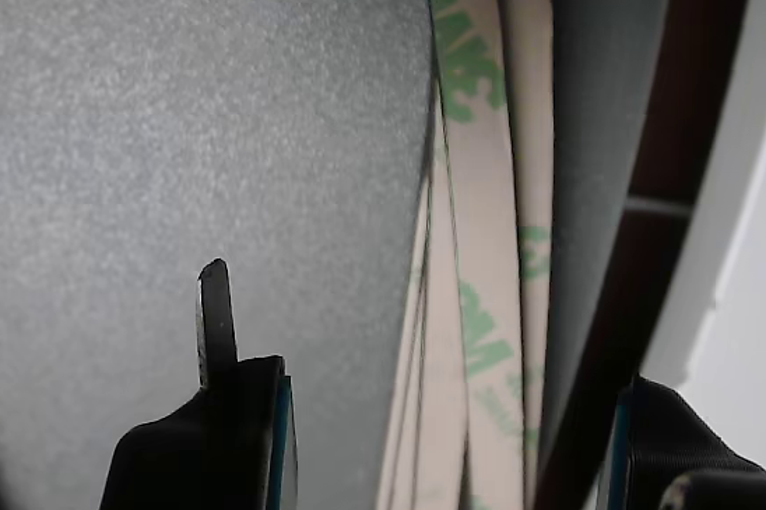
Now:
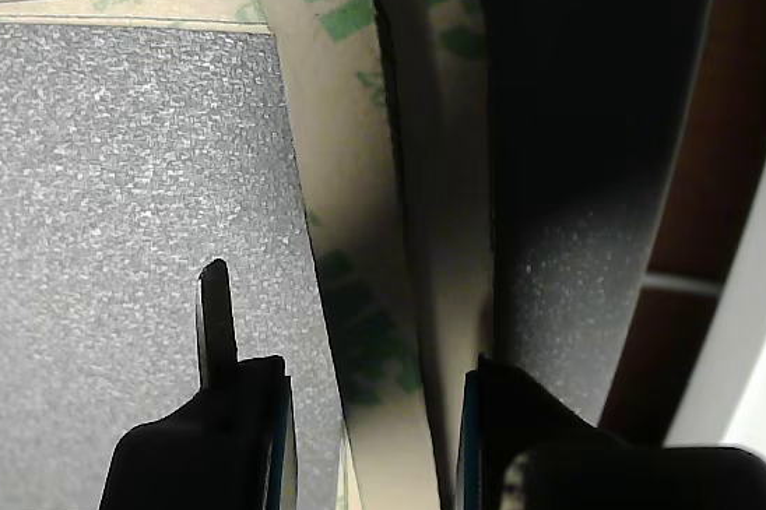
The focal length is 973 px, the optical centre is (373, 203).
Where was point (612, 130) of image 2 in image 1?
out of view
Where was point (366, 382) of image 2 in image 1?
[464, 102]
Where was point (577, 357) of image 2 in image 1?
[607, 137]
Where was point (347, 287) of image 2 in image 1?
[452, 19]
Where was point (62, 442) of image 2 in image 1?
[170, 241]
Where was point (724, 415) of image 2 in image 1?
[725, 240]
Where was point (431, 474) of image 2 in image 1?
[511, 193]
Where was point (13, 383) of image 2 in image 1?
[131, 184]
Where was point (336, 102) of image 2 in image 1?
out of view
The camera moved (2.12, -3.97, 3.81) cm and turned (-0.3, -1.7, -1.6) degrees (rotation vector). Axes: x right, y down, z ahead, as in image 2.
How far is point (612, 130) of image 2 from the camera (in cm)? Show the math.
Match in image 1: out of view, so can't triangulate
Estimated depth: about 13.8 cm
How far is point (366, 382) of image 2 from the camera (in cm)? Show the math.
Match in image 1: (464, 102)
Lens distortion: small
Without the rotation = (464, 102) rotated by (0.3, 1.7, 1.6) degrees = (496, 100)
Parallax in y = 100 - 382 = -282 px
Pixels from centre = 100 - 203 = -103 px
Depth = (focal length * move down - pixels from centre * move ahead) / parallax = (973 * (-3.97) - (-103) * 3.81) / (-282) = (-3862.81 - (-392.43)) / (-282) = -3470.38 / (-282) = 12.3 cm
